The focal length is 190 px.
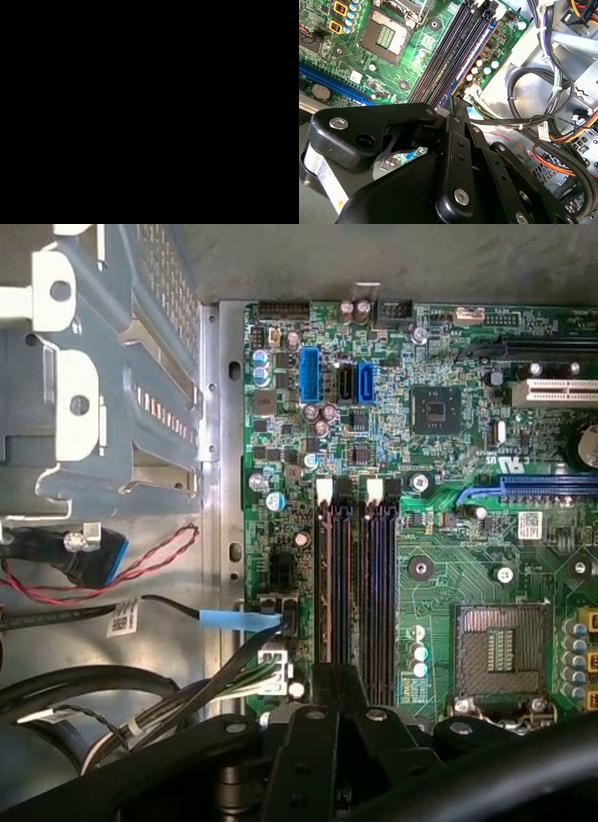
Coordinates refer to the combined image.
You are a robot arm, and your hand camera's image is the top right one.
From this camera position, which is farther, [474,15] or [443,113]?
[474,15]

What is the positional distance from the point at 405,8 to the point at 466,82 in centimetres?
9.3

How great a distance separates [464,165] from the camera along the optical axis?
7.8 centimetres

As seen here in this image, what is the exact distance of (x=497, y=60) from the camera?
19.7 cm

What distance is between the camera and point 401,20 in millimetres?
182

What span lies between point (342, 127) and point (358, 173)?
1.8 cm

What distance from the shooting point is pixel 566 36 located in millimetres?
142

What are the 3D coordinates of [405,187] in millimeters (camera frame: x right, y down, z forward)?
(-15, 26, 64)

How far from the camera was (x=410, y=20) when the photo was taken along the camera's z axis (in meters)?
0.18

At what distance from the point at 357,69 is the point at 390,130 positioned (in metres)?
0.15

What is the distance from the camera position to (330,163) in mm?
64

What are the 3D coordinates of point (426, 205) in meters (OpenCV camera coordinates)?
(-0.007, 0.031, 0.061)

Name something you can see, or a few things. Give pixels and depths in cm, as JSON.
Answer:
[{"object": "ram", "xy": [474, 55], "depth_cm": 16.9}]

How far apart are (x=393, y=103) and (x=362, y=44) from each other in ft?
0.24

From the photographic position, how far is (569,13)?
17.9 centimetres

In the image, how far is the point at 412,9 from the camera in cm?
17.1

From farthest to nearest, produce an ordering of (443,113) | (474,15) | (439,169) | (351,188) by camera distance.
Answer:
(474,15), (443,113), (439,169), (351,188)

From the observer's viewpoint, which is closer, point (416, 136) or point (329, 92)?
point (416, 136)
